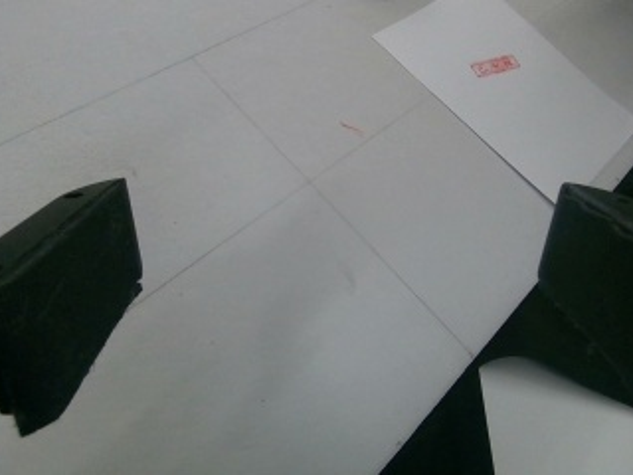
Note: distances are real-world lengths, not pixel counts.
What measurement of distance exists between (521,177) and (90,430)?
9.14 inches

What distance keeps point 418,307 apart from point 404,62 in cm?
14.8

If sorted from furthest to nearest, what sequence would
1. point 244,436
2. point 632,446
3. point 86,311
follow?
point 632,446, point 244,436, point 86,311

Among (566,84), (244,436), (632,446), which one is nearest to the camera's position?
(244,436)

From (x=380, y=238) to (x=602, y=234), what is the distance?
126 millimetres

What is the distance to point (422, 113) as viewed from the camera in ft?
0.784

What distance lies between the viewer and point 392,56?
253mm

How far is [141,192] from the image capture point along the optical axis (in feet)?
0.601

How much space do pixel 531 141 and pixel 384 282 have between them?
132 mm

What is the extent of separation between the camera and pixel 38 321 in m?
0.061

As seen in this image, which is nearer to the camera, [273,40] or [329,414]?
[329,414]

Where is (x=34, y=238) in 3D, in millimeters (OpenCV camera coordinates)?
(-43, 0, 64)

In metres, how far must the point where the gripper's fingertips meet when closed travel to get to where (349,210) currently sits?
0.097

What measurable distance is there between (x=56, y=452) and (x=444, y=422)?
0.468 feet

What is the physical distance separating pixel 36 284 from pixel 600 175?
0.282 metres

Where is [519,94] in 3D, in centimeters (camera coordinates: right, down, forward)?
(12.4, -8.8, 26.3)

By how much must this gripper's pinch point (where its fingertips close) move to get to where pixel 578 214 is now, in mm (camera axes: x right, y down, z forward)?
(47, 0, -25)

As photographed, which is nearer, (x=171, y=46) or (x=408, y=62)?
(x=171, y=46)

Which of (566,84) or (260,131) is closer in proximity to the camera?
(260,131)

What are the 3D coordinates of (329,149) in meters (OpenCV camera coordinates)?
(0.006, -0.044, 0.215)

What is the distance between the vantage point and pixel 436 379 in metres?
0.179

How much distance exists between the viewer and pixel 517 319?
0.727ft

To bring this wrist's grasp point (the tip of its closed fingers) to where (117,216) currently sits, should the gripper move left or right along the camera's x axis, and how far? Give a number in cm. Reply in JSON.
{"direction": "left", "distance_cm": 4.1}

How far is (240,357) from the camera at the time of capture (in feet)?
0.541

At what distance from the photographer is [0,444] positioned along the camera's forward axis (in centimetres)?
13.7

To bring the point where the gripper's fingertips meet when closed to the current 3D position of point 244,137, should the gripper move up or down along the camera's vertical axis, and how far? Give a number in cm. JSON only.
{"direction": "up", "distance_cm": 4.4}

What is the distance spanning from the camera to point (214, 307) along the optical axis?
17.0cm
